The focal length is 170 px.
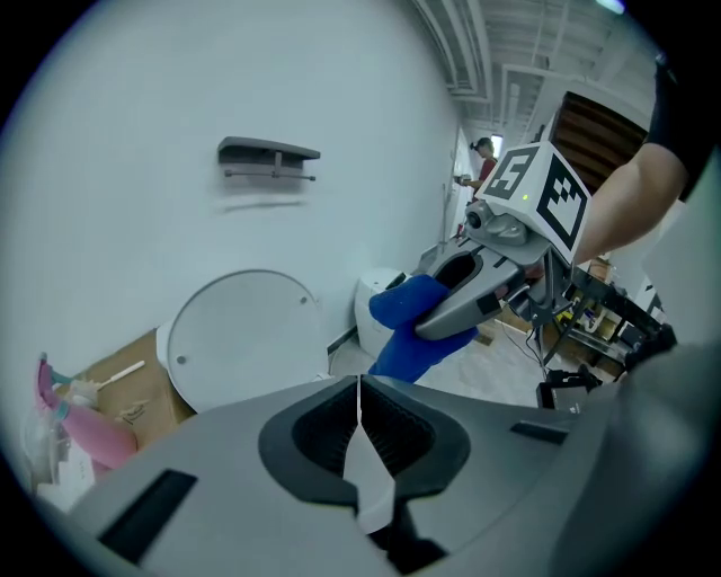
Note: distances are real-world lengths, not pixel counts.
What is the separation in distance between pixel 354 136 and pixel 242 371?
0.989m

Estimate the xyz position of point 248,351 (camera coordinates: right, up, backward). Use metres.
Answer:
(-0.251, -0.138, -0.333)

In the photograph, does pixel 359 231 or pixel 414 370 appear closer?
pixel 414 370

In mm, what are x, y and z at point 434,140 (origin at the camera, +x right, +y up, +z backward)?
(774, 1552, -1337)

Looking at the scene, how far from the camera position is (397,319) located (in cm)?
13.2

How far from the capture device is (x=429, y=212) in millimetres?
1829

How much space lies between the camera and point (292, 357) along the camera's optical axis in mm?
453

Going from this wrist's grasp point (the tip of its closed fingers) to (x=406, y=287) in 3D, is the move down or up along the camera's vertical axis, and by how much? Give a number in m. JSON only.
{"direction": "up", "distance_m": 0.055}

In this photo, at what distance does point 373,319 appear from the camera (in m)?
0.964

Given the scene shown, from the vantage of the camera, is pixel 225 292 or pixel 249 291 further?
pixel 249 291

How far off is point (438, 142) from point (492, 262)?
2.243 m

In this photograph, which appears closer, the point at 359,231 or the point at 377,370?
the point at 377,370

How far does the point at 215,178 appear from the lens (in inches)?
12.98

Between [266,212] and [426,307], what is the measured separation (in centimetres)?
57.9

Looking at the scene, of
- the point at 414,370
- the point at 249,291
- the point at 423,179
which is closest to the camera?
the point at 414,370

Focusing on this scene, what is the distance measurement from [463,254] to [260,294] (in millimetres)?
353

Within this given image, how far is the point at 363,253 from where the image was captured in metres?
1.039

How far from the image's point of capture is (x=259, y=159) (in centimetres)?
40.0

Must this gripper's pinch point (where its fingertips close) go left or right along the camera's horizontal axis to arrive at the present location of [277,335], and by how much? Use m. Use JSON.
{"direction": "left", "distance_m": 0.209}

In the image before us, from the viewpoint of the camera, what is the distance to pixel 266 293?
332mm

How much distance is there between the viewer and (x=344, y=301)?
105.1 cm

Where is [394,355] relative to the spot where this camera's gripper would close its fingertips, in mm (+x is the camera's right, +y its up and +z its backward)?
(23, -4, -33)

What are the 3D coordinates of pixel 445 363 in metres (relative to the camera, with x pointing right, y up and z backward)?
(0.636, -0.543, -1.122)

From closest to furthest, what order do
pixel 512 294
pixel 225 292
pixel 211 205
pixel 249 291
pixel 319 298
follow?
pixel 512 294 → pixel 225 292 → pixel 249 291 → pixel 211 205 → pixel 319 298

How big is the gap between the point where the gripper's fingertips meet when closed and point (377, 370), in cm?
5.0

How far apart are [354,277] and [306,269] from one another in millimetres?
379

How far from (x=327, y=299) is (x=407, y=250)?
1.072m
